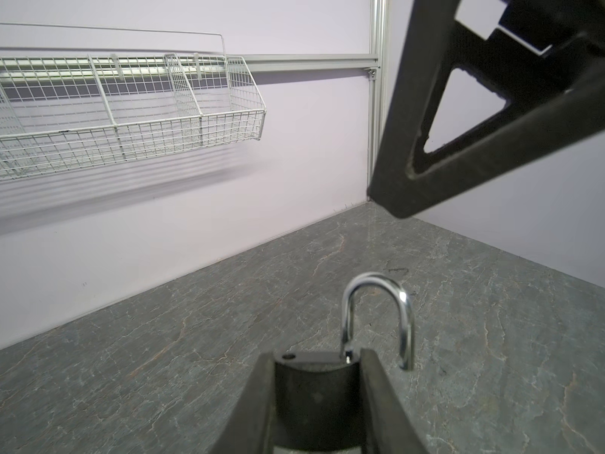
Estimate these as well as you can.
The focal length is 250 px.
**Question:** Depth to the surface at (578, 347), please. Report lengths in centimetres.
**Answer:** About 33.7cm

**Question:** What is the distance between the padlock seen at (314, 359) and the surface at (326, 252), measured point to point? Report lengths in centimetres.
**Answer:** About 50.3cm

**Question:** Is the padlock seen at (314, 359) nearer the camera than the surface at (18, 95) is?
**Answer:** Yes

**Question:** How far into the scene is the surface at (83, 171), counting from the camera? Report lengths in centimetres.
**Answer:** About 46.7cm

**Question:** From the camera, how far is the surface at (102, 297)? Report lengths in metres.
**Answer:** About 0.531m

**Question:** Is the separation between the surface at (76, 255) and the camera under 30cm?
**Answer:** No

